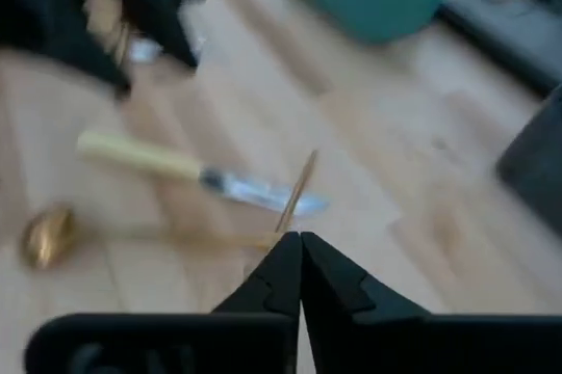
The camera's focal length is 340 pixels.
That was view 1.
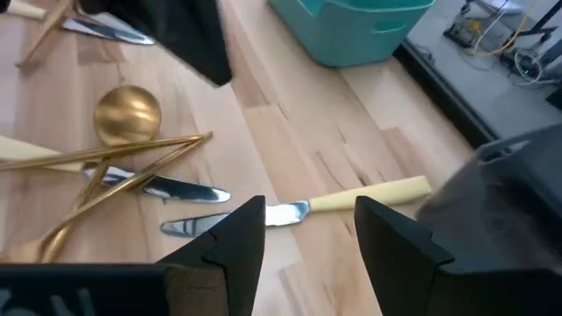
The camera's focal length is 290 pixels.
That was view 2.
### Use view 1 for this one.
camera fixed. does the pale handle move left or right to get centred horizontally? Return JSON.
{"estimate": "right"}

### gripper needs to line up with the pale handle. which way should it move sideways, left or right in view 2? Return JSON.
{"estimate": "right"}

